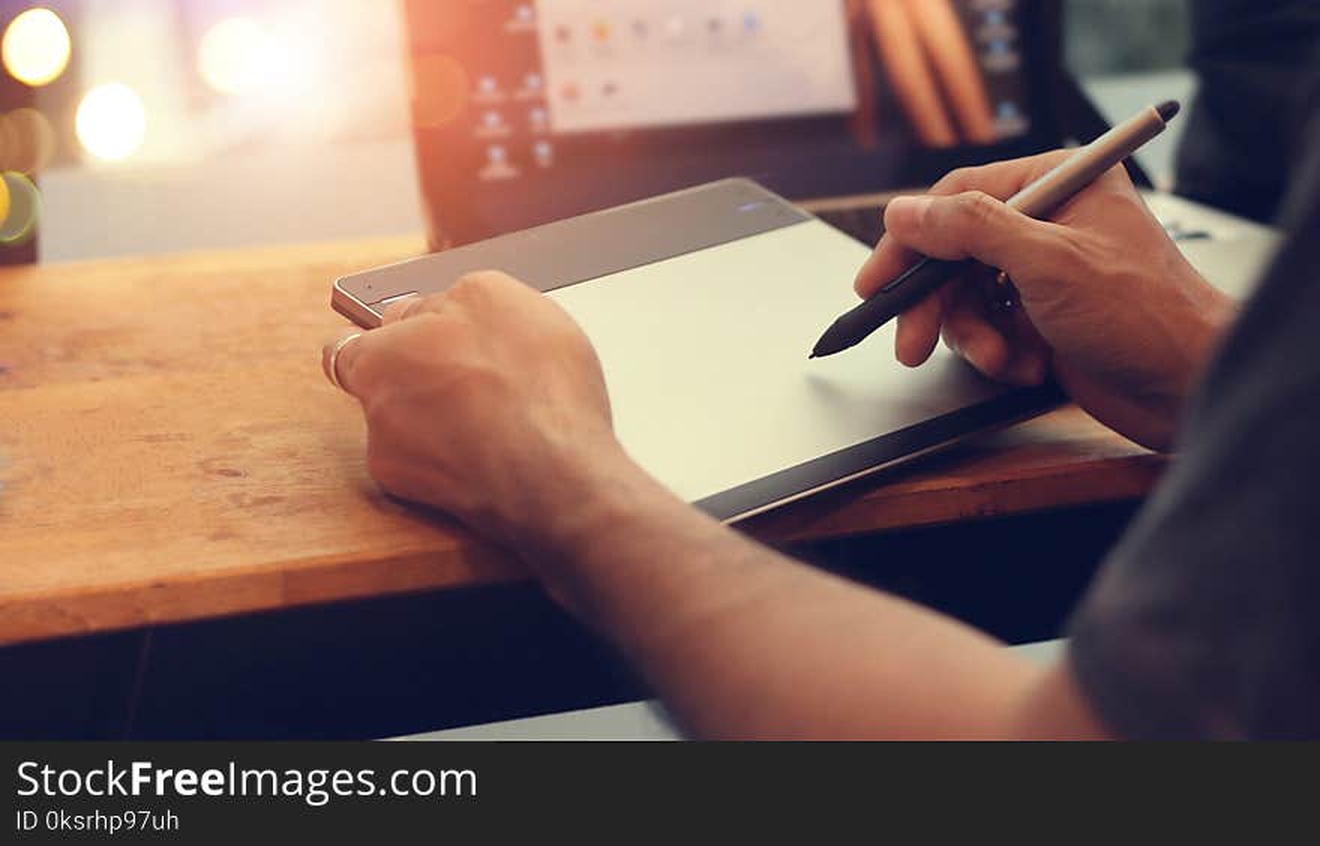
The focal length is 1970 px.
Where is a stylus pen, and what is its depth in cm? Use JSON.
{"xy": [1022, 203], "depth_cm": 65.2}
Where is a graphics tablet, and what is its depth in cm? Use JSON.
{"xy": [723, 342], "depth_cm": 63.4}
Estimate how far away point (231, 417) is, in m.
0.651
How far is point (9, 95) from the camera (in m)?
0.840
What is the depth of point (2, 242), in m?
0.835
